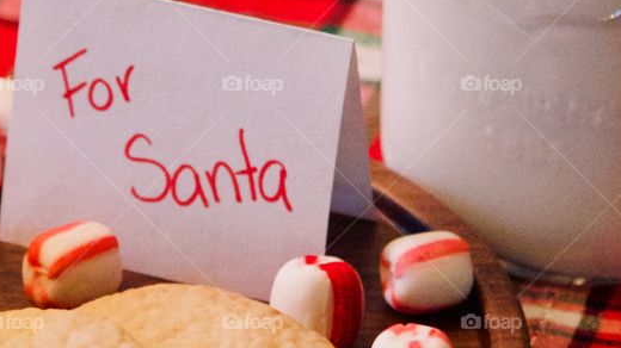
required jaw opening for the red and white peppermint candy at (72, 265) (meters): 0.023
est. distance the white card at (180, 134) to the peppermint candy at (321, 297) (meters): 0.058
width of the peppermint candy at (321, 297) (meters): 0.022
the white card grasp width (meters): 0.086
